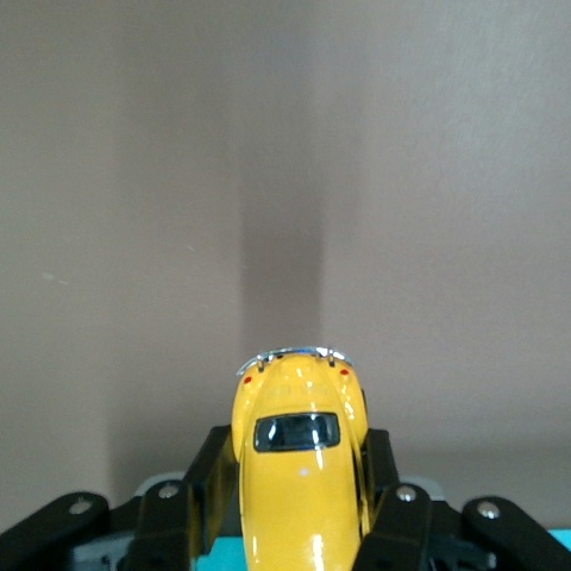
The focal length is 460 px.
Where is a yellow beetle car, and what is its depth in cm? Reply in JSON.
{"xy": [299, 411], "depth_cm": 14.3}
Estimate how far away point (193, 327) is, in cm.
29.7
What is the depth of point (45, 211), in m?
0.297
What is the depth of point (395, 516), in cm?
10.6
